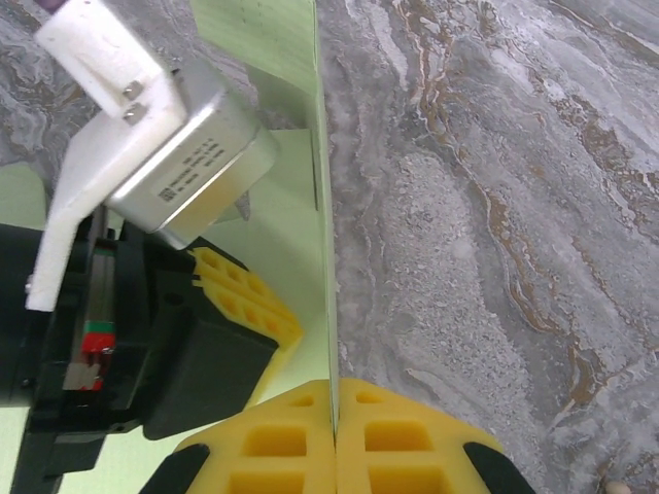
Of the paper box @ column 276, row 196 and the surface at column 169, row 204, the shallower in depth is the surface at column 169, row 204.
The surface at column 85, row 274 sits 0.116 m from the camera.
The surface at column 204, row 444 appears at a camera distance of 0.065 m.
